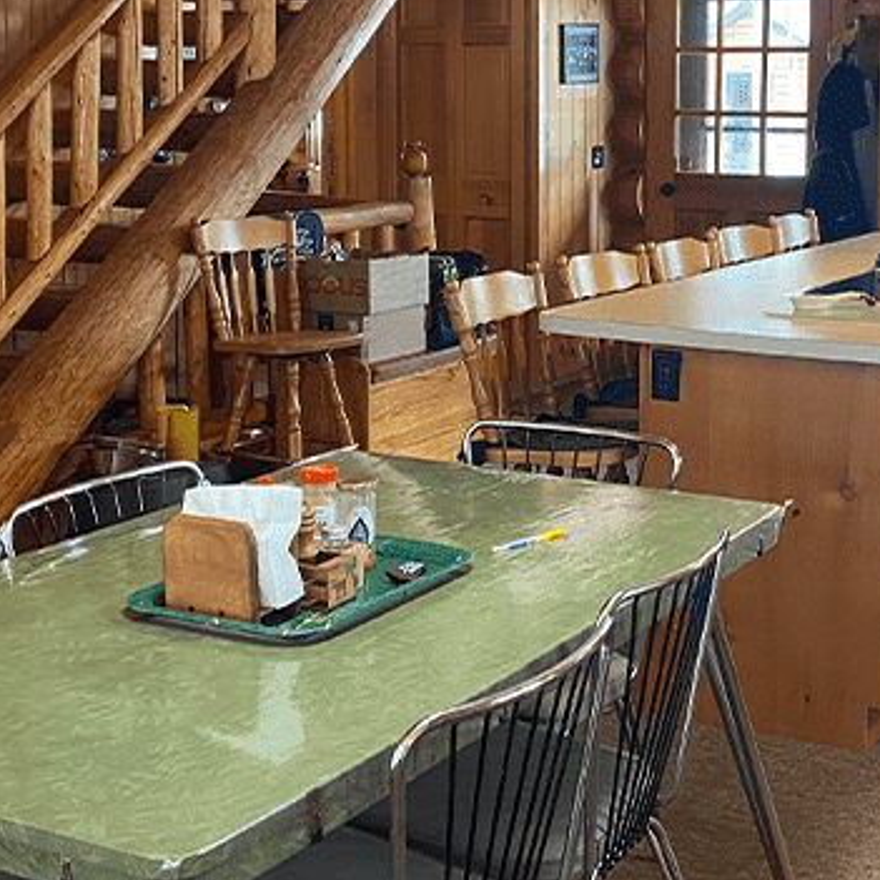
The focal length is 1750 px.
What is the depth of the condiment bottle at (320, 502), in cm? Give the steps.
Edge pixels: (308, 464), (307, 553)
Real span ≈ 14.1 cm
Span in pixels = √((308 - 307)² + (553 - 464)²) = 89 px
Distance = focal length × real span / span in pixels = 1750 × 14.1 / 89 = 277.2 cm
